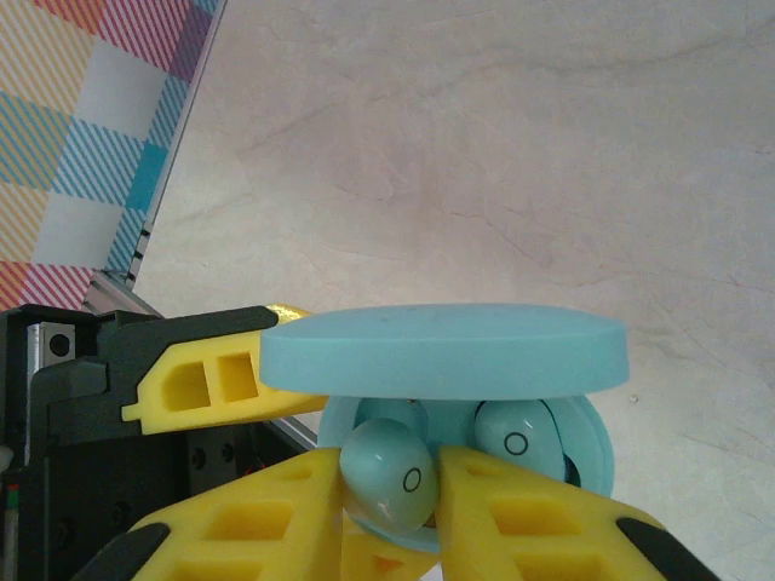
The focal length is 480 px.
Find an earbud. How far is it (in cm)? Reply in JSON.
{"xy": [512, 430], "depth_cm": 8.4}
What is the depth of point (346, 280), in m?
0.422
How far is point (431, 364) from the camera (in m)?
0.060
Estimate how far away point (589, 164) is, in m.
0.330
